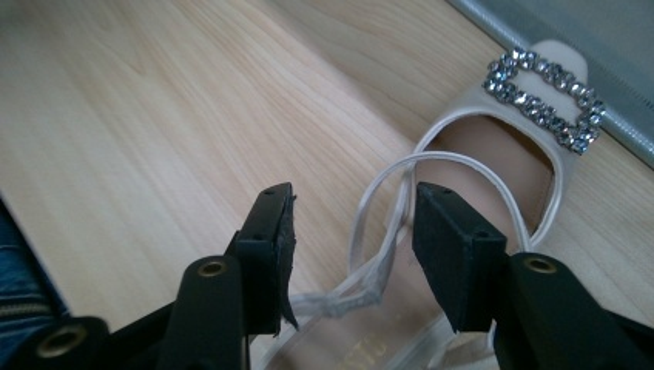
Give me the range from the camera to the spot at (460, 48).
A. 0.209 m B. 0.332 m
A. 0.209 m

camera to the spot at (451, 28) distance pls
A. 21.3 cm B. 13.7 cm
A. 21.3 cm

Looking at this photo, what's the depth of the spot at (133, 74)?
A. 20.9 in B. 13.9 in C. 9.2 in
C. 9.2 in

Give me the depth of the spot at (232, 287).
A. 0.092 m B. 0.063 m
B. 0.063 m

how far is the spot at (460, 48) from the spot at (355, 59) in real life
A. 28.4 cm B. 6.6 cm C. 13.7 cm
B. 6.6 cm

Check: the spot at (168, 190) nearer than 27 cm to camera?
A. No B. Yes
B. Yes

